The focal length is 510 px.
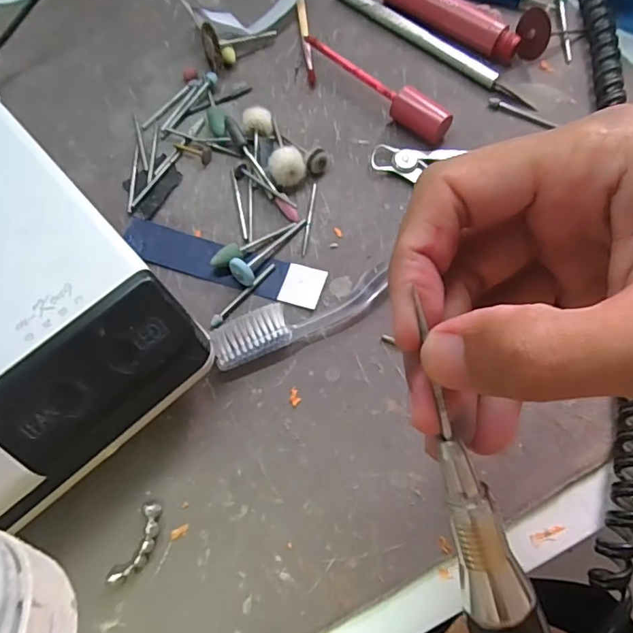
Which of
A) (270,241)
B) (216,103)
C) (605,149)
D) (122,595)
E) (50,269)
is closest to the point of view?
(605,149)

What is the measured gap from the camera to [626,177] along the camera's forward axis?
116 mm

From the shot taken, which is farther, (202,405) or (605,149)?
(202,405)

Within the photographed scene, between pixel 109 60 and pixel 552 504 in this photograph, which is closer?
pixel 552 504

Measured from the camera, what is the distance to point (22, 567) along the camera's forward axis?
0.337 feet

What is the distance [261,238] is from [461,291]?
13.7 centimetres

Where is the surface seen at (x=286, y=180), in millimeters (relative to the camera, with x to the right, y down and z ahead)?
(-15, -69, 263)

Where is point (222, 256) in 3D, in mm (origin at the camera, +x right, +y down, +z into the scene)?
(-45, -28, 246)

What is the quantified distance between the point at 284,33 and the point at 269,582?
293mm

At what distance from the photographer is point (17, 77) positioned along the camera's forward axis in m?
0.301

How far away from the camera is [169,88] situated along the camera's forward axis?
29.8 cm

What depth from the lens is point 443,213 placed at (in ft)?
0.423

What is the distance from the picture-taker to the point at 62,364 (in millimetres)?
170

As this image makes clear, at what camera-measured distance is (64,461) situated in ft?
0.604

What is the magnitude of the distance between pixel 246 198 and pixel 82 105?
4.62 inches

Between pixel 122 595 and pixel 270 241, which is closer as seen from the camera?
pixel 122 595

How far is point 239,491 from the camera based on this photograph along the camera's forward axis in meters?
0.215

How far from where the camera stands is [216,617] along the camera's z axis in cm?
19.7

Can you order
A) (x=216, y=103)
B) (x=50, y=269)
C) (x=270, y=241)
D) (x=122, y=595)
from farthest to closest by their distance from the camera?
1. (x=216, y=103)
2. (x=270, y=241)
3. (x=122, y=595)
4. (x=50, y=269)

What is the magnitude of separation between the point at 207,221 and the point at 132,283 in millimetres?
94

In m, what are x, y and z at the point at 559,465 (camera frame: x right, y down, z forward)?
(0.102, 0.063, 0.217)

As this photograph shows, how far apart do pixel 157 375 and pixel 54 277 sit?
0.160 ft

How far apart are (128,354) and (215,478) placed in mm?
71
